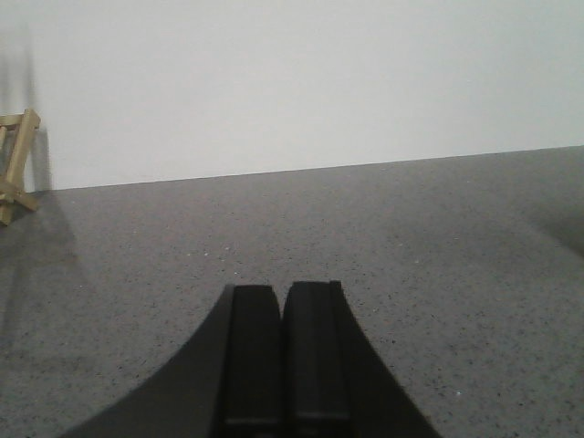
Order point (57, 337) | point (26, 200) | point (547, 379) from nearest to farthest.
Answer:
point (547, 379)
point (57, 337)
point (26, 200)

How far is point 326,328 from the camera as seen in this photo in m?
0.094

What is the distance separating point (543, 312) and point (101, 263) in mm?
378

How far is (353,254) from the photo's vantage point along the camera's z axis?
0.416m

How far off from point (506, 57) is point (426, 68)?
112mm

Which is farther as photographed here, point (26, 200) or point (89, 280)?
point (26, 200)

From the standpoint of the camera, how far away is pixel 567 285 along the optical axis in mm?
344

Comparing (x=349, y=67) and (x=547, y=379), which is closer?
(x=547, y=379)

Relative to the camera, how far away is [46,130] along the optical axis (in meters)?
0.671

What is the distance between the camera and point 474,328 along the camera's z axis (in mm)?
305

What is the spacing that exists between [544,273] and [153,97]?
0.533 m

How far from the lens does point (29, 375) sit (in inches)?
11.64

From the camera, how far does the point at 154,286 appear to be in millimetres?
390

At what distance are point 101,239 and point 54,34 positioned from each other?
1.056 feet

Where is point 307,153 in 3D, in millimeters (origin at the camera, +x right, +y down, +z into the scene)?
(38, -71, 686)

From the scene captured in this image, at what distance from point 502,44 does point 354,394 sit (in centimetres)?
67.8

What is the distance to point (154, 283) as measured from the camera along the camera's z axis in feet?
1.296

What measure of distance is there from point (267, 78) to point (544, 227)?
15.65 inches

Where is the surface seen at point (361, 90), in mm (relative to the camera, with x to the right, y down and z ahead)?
(115, -158, 654)

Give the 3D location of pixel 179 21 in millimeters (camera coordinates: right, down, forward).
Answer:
(-140, -245, 620)

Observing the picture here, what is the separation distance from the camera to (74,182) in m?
0.696

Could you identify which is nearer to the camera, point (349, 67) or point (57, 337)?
point (57, 337)

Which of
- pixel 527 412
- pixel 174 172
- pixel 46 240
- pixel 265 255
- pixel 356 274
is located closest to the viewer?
pixel 527 412
